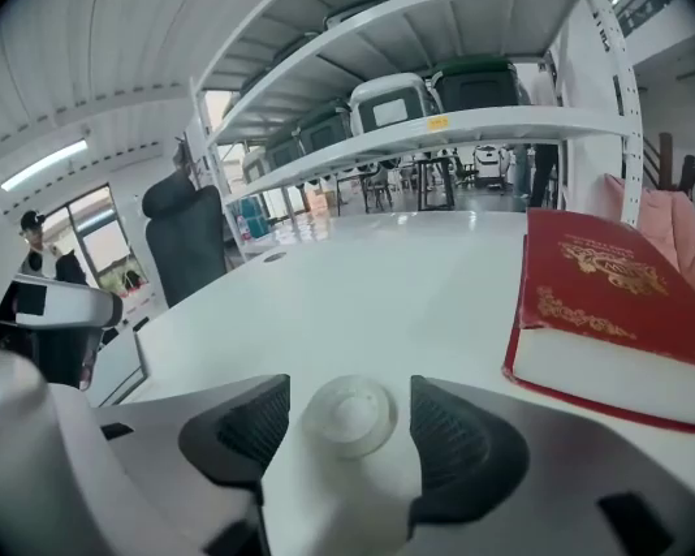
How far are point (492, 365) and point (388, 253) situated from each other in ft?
0.788

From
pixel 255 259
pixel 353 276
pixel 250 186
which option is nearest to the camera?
pixel 353 276

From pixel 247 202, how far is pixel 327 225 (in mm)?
3048

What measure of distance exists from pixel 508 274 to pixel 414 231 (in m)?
0.768

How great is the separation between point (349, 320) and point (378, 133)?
2.053ft

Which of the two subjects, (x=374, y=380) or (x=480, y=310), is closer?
(x=374, y=380)

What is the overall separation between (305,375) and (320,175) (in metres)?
1.314

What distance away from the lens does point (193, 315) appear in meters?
0.292

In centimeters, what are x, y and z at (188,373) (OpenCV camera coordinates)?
(-17.8, 10.6, 17.1)

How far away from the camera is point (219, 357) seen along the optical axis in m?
0.187

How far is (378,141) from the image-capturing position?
564 millimetres

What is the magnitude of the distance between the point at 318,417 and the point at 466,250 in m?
0.287

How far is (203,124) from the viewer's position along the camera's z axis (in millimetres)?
1001

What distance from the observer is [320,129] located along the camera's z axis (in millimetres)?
787

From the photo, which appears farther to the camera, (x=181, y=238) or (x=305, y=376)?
(x=181, y=238)

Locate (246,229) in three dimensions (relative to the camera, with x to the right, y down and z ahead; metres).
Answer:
(-0.762, -0.365, 1.372)

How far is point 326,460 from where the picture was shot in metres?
0.089

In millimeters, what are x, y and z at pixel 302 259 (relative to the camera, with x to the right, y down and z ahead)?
(-93, -38, 401)

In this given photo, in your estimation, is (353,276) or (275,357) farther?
(353,276)

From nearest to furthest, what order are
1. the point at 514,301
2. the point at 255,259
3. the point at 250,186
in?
the point at 514,301 < the point at 255,259 < the point at 250,186

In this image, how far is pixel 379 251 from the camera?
34.3 centimetres

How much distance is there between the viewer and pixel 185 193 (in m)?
0.638

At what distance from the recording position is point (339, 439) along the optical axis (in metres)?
0.099
